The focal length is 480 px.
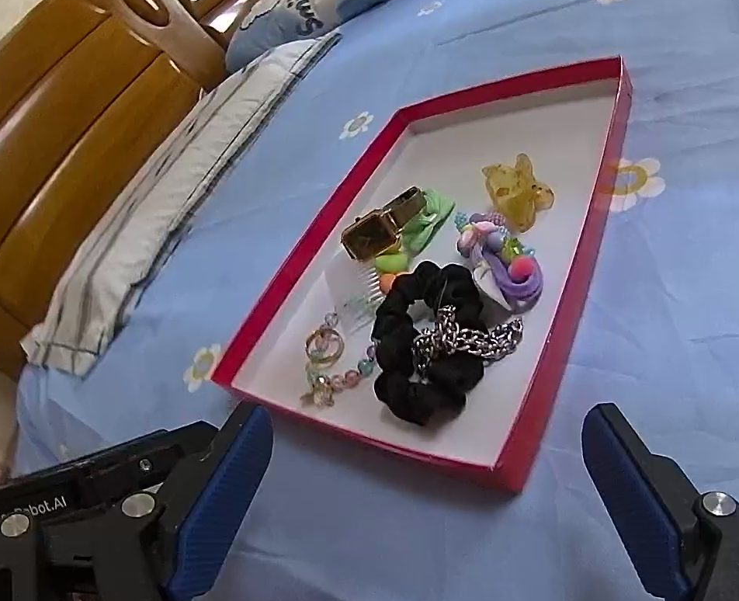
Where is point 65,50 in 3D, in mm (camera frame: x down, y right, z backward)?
(-560, -730, -837)

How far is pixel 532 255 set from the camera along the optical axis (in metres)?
0.223

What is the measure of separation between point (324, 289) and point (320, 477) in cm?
14.5

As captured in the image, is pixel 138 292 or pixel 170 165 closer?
pixel 138 292

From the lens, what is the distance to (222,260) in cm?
48.5

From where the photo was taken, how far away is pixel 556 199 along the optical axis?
25.5cm

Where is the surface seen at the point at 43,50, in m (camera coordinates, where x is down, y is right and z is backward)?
(-0.554, -0.776, -0.799)

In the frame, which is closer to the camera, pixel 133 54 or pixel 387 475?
pixel 387 475

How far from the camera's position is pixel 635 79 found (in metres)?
0.277

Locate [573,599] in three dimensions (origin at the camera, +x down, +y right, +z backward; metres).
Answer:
(0.101, 0.064, -0.126)

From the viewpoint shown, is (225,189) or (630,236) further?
(225,189)

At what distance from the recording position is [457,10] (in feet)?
1.855

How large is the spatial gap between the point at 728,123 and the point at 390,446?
254mm

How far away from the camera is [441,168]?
349mm

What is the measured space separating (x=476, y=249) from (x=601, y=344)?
0.266 feet

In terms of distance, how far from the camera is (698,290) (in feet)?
0.549

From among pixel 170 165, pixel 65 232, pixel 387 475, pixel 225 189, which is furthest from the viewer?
pixel 65 232

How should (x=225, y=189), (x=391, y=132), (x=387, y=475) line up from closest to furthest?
(x=387, y=475) → (x=391, y=132) → (x=225, y=189)

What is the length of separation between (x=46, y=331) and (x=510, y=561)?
2.637ft

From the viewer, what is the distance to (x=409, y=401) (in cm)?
20.3

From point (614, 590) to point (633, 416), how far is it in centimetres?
6.6

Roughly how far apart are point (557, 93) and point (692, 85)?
10.4cm

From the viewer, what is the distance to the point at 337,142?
50.3cm
